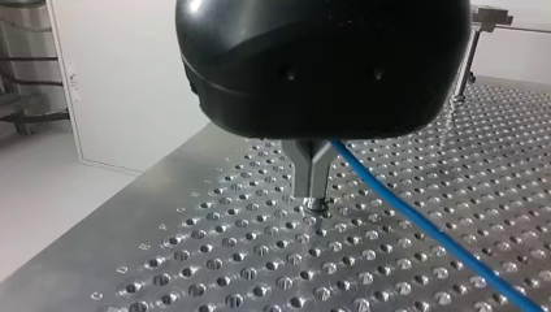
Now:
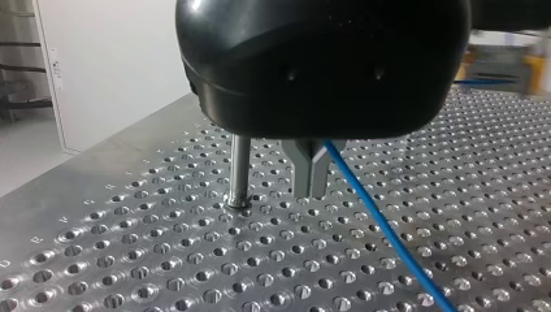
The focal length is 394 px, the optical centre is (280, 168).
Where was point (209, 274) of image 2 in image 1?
[312, 274]
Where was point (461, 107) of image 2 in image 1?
[498, 106]
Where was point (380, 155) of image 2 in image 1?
[434, 155]
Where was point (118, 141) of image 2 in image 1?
[187, 150]
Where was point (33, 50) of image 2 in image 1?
[47, 64]
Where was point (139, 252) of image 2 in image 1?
[241, 255]
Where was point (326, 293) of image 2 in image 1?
[425, 287]
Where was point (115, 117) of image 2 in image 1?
[132, 127]
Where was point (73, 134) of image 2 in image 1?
[91, 145]
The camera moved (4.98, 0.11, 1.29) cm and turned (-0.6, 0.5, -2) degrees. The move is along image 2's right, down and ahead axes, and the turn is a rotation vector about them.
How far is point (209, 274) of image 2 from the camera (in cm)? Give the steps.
In image 1: (312, 274)
Lens distortion: small
Corrected for the turn = (312, 274) rotated by (0.6, -0.5, 2) degrees = (305, 271)
Shift in x = 305 − 209 = 96 px
Pixels from centre = 305 − 280 = 25 px
Depth = (focal length × move right − pixels from centre × move ahead) ÷ shift = (394 × 4.98 − 25 × 1.29) ÷ 96 = (1962.12 − 32.25) ÷ 96 = 1929.87 ÷ 96 = 20.1 cm
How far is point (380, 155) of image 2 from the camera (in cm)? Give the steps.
In image 1: (434, 155)
Lens distortion: small
Corrected for the turn = (434, 155) rotated by (0.6, -0.5, 2) degrees = (431, 156)
Shift in x = 431 − 380 = 51 px
Pixels from centre = 431 − 280 = 151 px
Depth = (focal length × move right − pixels from centre × move ahead) ÷ shift = (394 × 4.98 − 151 × 1.29) ÷ 51 = (1962.12 − 194.79) ÷ 51 = 1767.33 ÷ 51 = 34.7 cm
